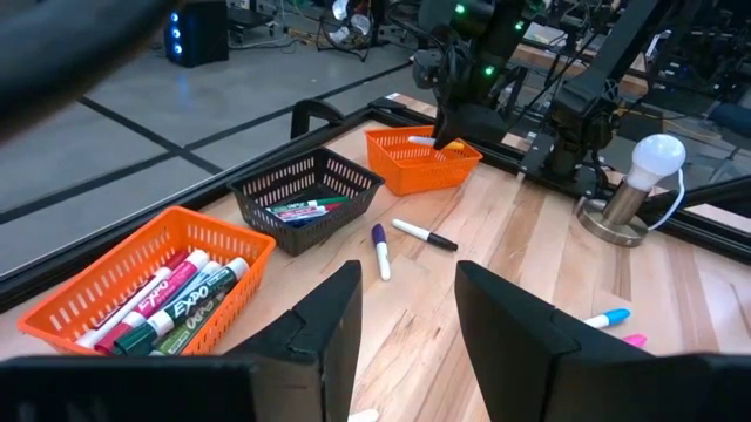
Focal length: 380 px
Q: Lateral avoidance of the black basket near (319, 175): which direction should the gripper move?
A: right
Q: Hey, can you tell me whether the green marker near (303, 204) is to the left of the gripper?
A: yep
